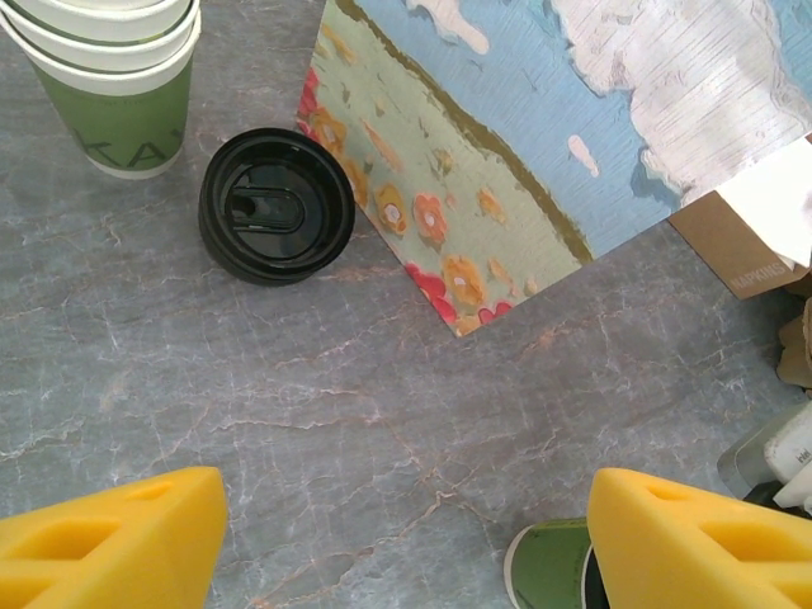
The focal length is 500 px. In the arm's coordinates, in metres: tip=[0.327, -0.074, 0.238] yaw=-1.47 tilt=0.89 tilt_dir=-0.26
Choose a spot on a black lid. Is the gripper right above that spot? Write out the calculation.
Black lid: at (277, 208)
Where the gripper would land: (260, 493)
Gap right in the picture ≈ -0.010 m, after correcting for the viewing angle (in raw pixels, the point is right of the landing spot)
Gap up in the picture ≈ 0.164 m
Picture right, in the arm's axes = (cos(yaw), sin(yaw)) = (cos(-1.47), sin(-1.47)) = (0.101, -0.995)
Picture up, in the arm's axes = (-sin(yaw), cos(yaw)) = (0.995, 0.101)
Move = gap right · picture right + gap up · picture up = -0.010 · (0.101, -0.995) + 0.164 · (0.995, 0.101) = (0.162, 0.027) m
Goal = tip + move = (0.327, -0.074) + (0.162, 0.027) = (0.489, -0.047) m
Length of the move = √(0.162² + 0.027²) = 0.164 m
Lined up (within 0.02 m)? 0.164 ≥ 0.02, so no
